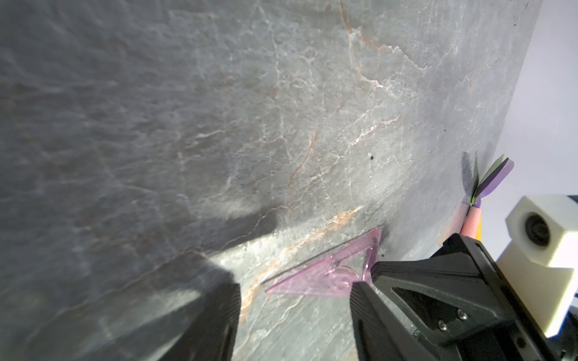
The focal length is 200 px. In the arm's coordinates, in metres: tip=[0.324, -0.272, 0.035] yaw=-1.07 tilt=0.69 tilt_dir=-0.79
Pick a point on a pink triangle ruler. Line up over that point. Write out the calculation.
Pink triangle ruler: at (328, 279)
Where the gripper would land: (269, 270)
Offset right in the image ~ 0.049 m
Offset up in the image ~ -0.033 m
Image right, in the arm's axes = (cos(yaw), sin(yaw)) = (cos(-1.07), sin(-1.07)) = (0.480, -0.877)
Image up, in the arm's axes = (-sin(yaw), cos(yaw)) = (0.877, 0.480)
Move = offset right * image right + offset up * image up = 0.049 * (0.480, -0.877) + (-0.033) * (0.877, 0.480) = (-0.005, -0.059) m
Target = tip + move = (0.324, -0.272) + (-0.005, -0.059) = (0.319, -0.331) m
Distance to move = sqrt((-0.005)**2 + (-0.059)**2) = 0.059 m
Already lined up (within 0.02 m)? 0.059 >= 0.02, so no
